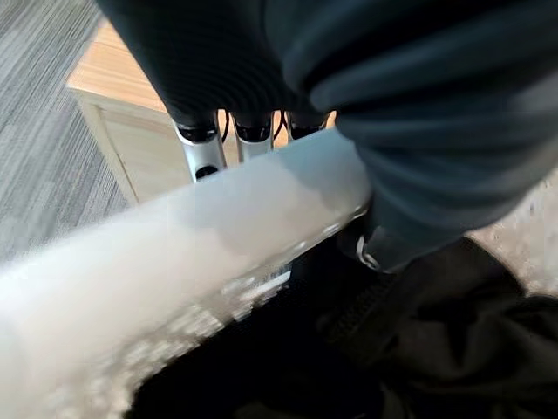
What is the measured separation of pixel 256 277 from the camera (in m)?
0.093

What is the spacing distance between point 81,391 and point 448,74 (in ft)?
0.375

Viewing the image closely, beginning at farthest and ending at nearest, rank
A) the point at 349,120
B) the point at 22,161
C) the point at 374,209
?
the point at 22,161 → the point at 374,209 → the point at 349,120

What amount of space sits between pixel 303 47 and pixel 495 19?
30 mm

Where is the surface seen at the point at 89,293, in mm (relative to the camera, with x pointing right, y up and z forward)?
(-46, -16, 64)

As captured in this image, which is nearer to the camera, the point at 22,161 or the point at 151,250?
the point at 151,250

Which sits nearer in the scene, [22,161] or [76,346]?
[76,346]

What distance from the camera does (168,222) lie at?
7.2 cm

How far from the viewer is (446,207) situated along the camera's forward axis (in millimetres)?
65

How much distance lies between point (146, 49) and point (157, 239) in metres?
0.045

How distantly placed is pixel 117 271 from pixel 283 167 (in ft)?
0.173

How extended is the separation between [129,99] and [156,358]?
21.7 centimetres

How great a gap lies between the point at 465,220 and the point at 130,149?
321 millimetres

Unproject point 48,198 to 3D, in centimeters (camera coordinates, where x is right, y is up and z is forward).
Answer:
(-50.4, 5.6, 57.9)

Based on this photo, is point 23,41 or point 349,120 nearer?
point 349,120

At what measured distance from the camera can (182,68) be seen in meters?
0.067

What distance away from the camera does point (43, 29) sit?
72.6 centimetres

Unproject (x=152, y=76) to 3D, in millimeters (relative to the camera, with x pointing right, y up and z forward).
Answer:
(-35, 39, 72)

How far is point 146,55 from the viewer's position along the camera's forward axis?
0.064 metres

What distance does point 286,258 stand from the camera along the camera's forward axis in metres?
0.091

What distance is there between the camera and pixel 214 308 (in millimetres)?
99

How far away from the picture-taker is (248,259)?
7.9 cm

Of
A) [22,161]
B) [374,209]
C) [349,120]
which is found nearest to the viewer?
[349,120]
